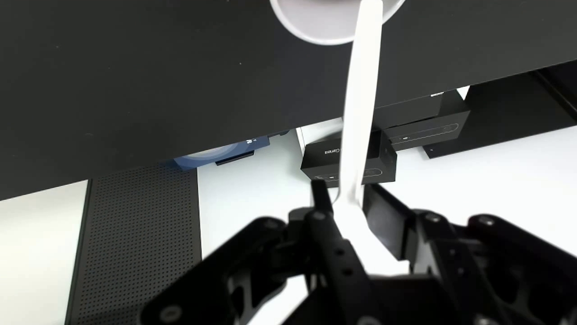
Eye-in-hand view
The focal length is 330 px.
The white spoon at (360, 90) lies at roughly 17 cm from the camera.
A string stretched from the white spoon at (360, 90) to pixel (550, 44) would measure 43 cm.
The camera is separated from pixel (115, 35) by 31 cm.
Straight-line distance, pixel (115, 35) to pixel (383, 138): 58 cm.
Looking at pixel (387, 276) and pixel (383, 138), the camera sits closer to pixel (387, 276).
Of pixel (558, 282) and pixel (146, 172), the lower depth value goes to pixel (558, 282).
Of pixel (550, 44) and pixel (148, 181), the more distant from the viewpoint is pixel (148, 181).
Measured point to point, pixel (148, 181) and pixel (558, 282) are 96 cm apart.
